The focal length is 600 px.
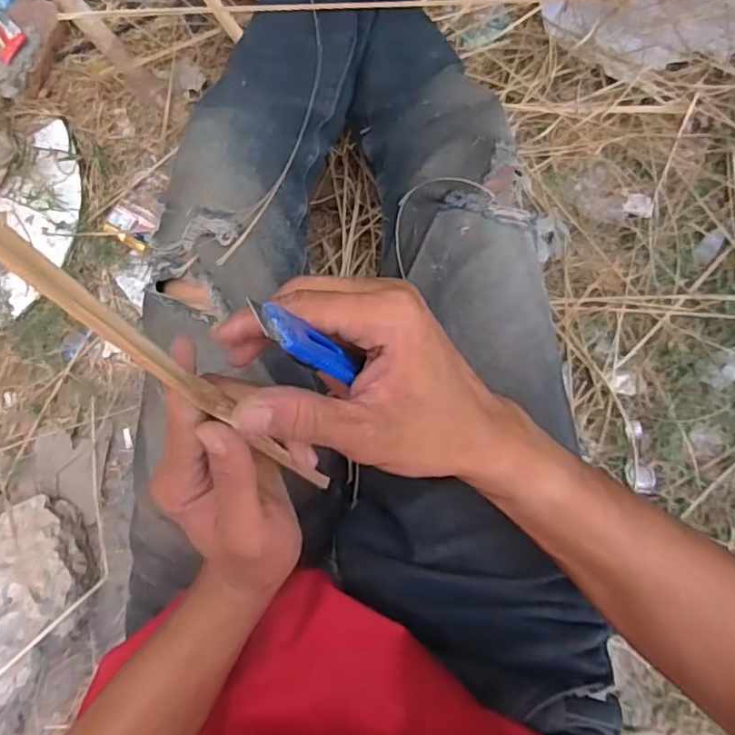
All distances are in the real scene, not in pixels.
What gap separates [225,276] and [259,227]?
4.8cm

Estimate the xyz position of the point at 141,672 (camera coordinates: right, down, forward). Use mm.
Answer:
(-130, 167, 359)

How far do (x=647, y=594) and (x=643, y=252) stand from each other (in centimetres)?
52.5

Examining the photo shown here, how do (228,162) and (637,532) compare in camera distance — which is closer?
(637,532)

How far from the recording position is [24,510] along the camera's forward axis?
731mm

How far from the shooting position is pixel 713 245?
2.472 feet

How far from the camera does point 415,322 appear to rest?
0.283 metres

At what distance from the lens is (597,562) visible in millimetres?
327

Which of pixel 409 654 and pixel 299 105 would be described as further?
pixel 299 105

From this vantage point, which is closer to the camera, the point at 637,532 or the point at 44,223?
the point at 637,532

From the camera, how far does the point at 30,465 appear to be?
2.544 feet

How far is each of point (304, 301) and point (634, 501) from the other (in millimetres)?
196

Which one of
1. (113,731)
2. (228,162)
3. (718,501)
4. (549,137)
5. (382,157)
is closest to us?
(113,731)

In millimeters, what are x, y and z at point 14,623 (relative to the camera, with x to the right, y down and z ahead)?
(-407, 287, 699)

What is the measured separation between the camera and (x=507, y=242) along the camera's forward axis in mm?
519

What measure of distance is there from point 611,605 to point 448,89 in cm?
43.0

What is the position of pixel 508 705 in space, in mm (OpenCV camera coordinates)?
(82, 204, 439)

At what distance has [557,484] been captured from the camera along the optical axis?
0.321 metres

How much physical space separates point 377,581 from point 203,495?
18.7 centimetres

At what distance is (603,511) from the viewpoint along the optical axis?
0.328 m

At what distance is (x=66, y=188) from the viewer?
0.716 m

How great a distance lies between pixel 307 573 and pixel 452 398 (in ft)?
0.647

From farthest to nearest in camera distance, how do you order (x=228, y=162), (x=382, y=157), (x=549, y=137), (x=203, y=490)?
(x=549, y=137) → (x=382, y=157) → (x=228, y=162) → (x=203, y=490)
